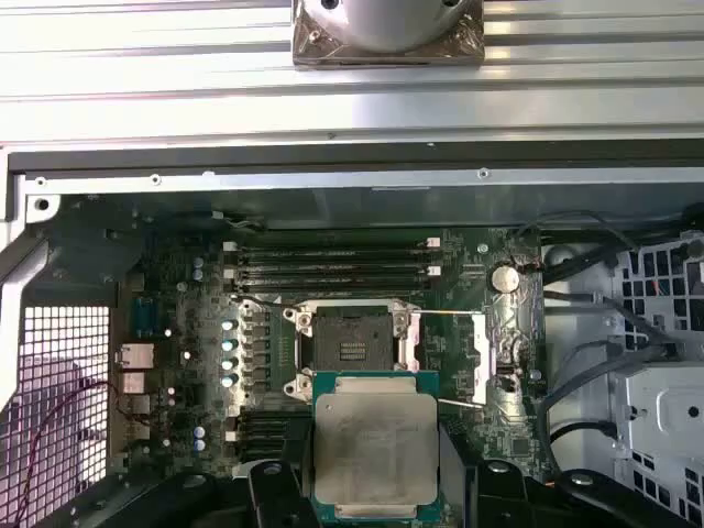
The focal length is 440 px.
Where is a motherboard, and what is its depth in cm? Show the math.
Location: (238, 316)
Endpoints: (122, 349), (543, 353)
Size in the image = sqrt((543 - 122)^2 + (353 - 349)^2) = 421 px
Actual size: about 29.9 cm
Depth = focal length * actual size / size in the image = 440 * 29.9 / 421 = 31.2 cm
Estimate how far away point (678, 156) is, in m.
0.18
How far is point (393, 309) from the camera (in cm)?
32.2
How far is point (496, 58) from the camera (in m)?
0.36
